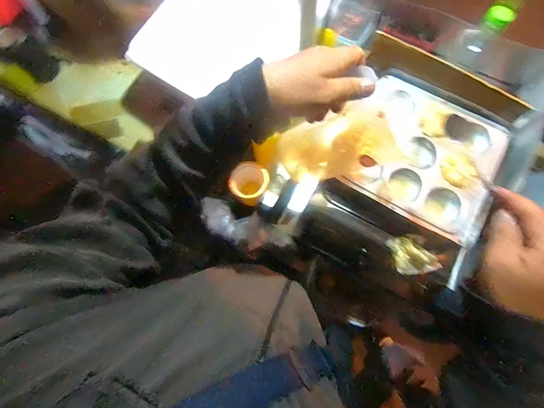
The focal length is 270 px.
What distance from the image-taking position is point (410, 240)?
451 millimetres

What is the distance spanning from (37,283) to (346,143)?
37.7 cm

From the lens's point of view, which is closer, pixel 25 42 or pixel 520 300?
pixel 520 300

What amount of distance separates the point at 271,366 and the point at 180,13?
0.686m

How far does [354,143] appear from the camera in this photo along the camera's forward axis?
39.2cm

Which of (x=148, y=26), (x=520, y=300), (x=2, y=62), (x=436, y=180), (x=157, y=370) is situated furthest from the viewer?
(x=2, y=62)

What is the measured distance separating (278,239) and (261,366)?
277 mm

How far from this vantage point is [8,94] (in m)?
0.652

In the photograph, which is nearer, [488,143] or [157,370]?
[157,370]

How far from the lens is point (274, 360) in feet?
0.924

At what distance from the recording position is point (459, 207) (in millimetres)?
436

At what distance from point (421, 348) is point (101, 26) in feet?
3.080

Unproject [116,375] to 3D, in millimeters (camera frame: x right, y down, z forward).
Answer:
(-106, 116, 183)

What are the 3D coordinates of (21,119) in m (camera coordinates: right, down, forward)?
(-0.649, -0.220, 0.702)

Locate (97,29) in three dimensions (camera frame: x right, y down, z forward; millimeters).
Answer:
(-425, -425, 659)

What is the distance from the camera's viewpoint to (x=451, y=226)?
1.405 ft

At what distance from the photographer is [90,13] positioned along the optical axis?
63.2 cm

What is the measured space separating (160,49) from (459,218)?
0.673m

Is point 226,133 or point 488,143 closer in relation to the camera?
point 226,133

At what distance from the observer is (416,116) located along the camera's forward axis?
48.0 centimetres

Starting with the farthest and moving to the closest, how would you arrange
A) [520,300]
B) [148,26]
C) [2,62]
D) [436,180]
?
[2,62]
[148,26]
[436,180]
[520,300]

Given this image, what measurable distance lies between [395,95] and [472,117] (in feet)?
0.456

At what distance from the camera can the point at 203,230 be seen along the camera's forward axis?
0.515 metres
